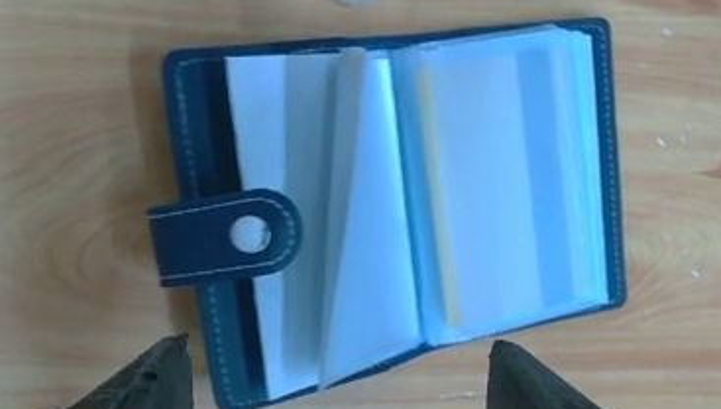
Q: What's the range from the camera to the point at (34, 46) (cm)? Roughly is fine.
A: 23 centimetres
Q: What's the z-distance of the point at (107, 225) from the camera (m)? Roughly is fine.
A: 0.24 metres
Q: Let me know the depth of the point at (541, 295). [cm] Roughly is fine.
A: 29 centimetres
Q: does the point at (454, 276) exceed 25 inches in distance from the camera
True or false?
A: false
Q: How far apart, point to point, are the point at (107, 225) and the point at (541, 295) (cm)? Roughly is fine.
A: 14 centimetres
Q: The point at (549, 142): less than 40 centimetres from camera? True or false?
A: true
